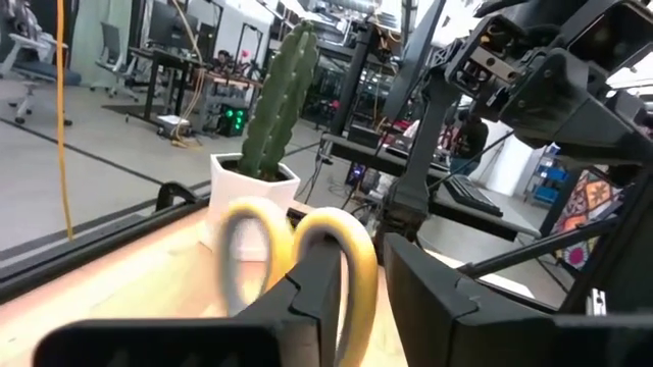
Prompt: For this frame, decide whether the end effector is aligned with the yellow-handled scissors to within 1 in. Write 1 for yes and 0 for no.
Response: 1

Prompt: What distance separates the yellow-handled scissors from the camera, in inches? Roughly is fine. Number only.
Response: 4

